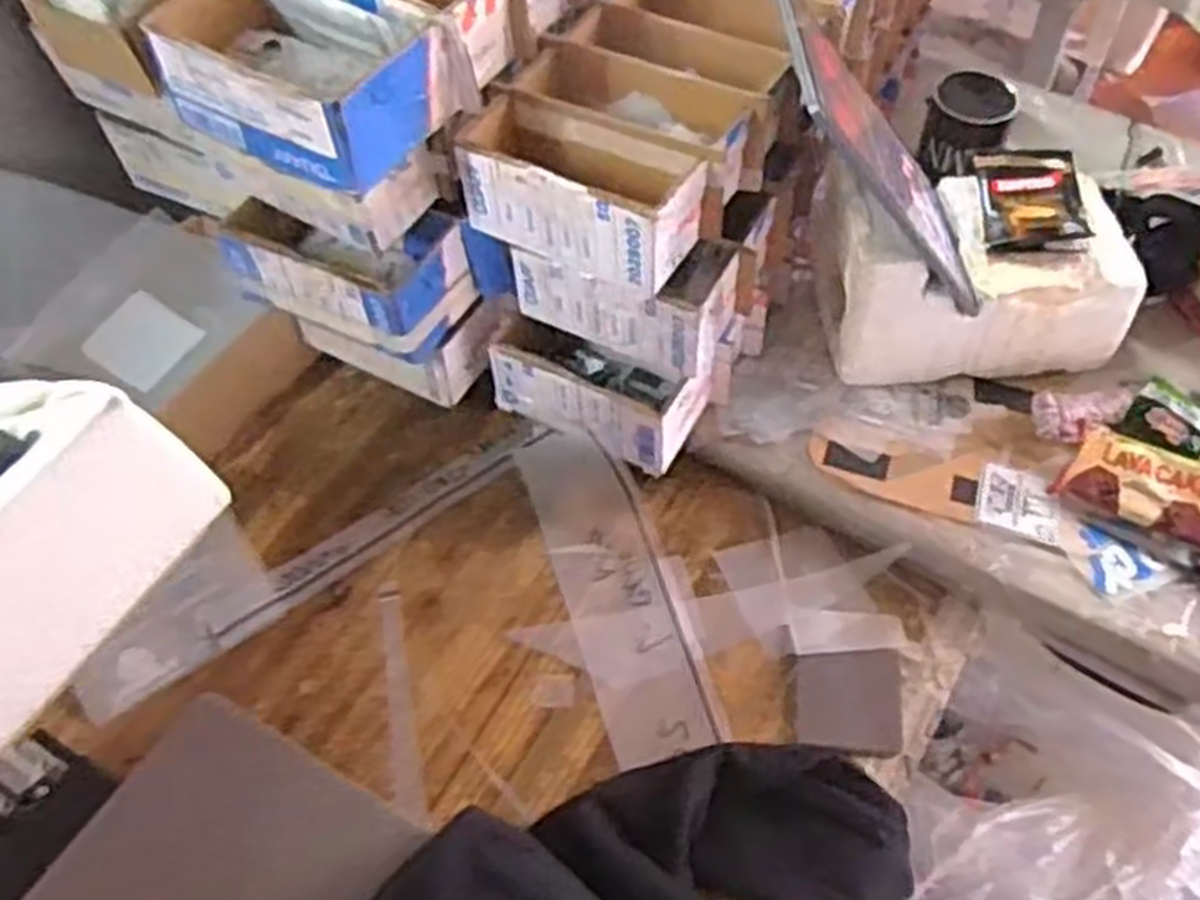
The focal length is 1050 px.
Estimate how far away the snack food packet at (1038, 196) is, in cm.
85.2
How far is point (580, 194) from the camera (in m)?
0.69
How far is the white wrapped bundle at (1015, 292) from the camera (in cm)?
87.4
